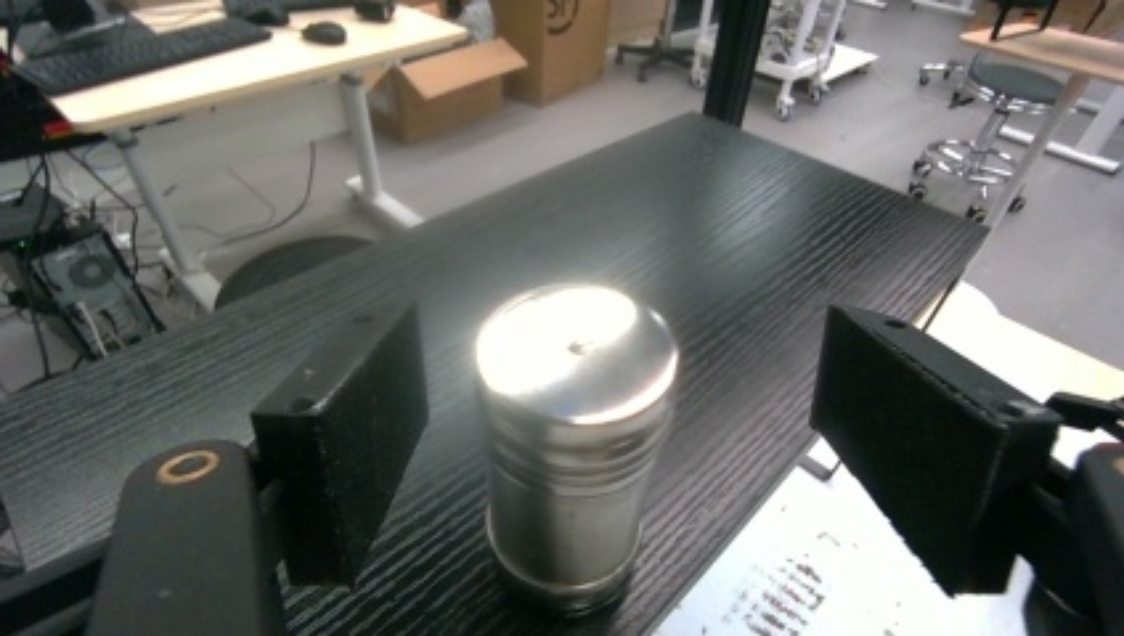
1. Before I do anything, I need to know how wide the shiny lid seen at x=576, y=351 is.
about 37 mm
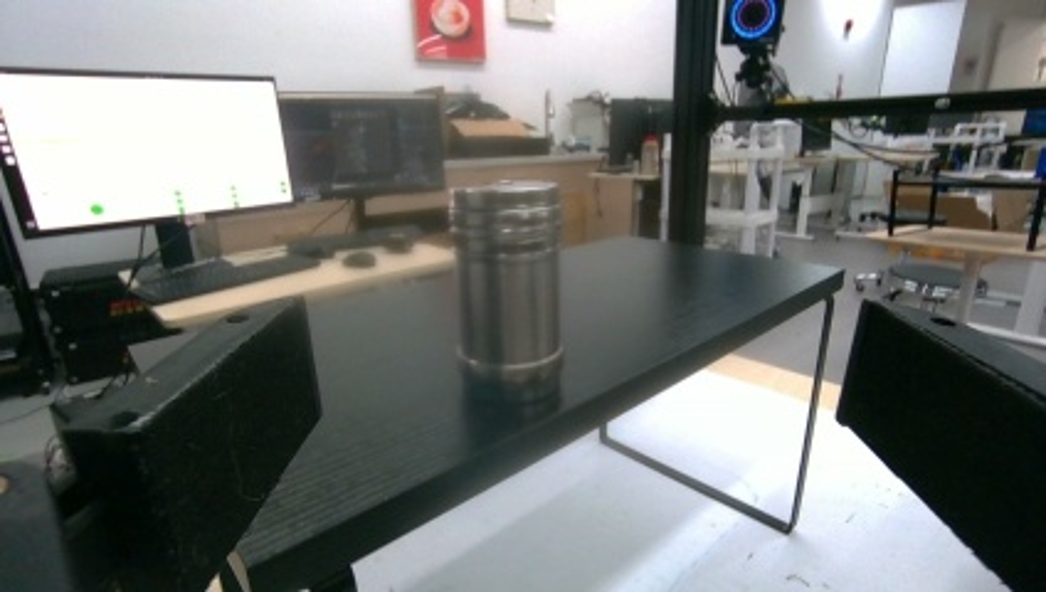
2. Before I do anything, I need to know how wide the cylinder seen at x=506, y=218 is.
about 36 mm
